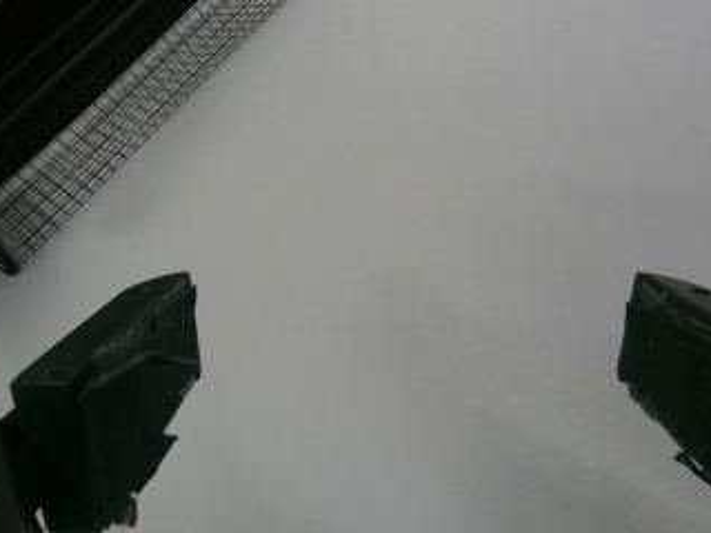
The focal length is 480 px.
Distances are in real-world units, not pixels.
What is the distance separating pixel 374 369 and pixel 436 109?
155 millimetres

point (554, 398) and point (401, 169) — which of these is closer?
point (554, 398)

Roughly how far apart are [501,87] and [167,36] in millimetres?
405

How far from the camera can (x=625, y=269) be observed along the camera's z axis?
0.574 feet

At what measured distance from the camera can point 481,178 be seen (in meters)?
0.23

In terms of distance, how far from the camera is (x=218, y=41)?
45.4 centimetres

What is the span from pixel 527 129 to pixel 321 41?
0.21 meters

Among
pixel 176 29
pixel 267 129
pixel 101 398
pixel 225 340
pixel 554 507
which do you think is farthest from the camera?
pixel 176 29

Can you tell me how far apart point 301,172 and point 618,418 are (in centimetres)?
21.1

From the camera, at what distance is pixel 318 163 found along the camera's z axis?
28.9 centimetres

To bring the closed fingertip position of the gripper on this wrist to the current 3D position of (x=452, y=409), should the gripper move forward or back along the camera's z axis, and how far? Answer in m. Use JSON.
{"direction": "forward", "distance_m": 0.063}

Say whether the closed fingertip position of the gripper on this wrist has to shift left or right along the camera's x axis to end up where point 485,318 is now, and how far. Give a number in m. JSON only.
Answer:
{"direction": "right", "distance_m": 0.040}

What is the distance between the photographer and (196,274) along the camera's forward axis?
281 millimetres

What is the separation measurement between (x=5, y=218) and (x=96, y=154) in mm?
100

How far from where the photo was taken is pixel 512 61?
10.49 inches

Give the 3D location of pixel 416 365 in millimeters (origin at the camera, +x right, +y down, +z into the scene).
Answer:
(24, 39, 191)

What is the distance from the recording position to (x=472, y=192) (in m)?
0.23

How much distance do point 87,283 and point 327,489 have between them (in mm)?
234

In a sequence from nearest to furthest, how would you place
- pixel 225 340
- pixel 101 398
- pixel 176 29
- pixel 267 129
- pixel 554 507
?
pixel 101 398 < pixel 554 507 < pixel 225 340 < pixel 267 129 < pixel 176 29

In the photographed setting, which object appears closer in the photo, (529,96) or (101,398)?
(101,398)

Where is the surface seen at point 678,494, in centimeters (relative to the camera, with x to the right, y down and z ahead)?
(9.2, 6.5, 13.4)

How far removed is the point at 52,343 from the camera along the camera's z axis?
0.999 ft

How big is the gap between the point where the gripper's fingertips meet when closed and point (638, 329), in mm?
48

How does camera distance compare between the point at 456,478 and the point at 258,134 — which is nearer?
the point at 456,478

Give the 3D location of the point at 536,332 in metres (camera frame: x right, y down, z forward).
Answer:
(0.067, 0.024, 0.177)

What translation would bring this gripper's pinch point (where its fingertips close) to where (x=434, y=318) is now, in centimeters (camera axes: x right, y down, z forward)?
(2.1, 1.3, 8.6)

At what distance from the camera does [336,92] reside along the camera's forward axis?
1.062 feet
